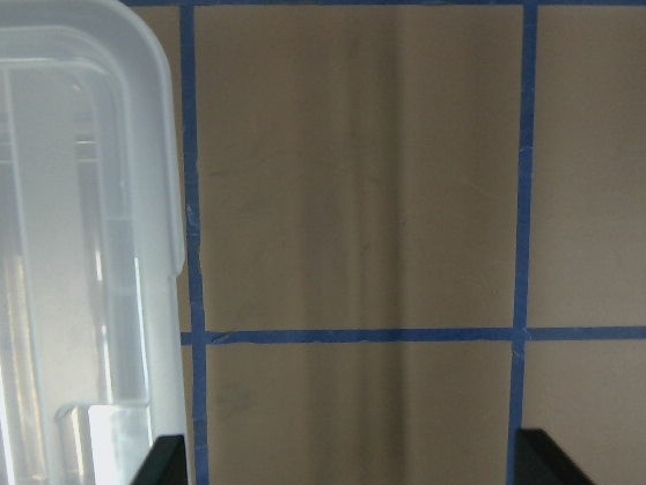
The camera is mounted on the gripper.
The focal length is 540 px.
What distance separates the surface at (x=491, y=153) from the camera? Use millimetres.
around 427 millimetres

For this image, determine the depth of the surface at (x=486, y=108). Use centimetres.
around 42.4 centimetres

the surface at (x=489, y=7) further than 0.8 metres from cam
no

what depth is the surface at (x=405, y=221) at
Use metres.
around 0.430 metres

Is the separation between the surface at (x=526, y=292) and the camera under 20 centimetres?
no

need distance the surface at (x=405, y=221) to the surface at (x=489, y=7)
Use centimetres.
around 17.6 centimetres

